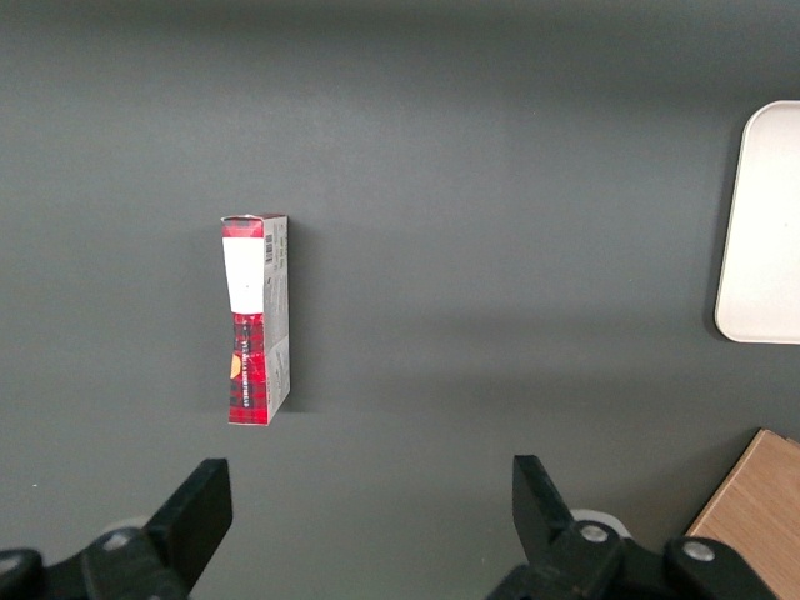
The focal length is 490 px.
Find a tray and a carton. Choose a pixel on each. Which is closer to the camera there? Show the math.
Tray: at (761, 224), depth: about 52.9 cm
Carton: at (255, 319), depth: about 44.9 cm
Compare the depths: 44.9 < 52.9
Answer: carton
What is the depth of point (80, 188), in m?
0.513
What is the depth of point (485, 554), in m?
0.609
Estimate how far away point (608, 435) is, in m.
0.577
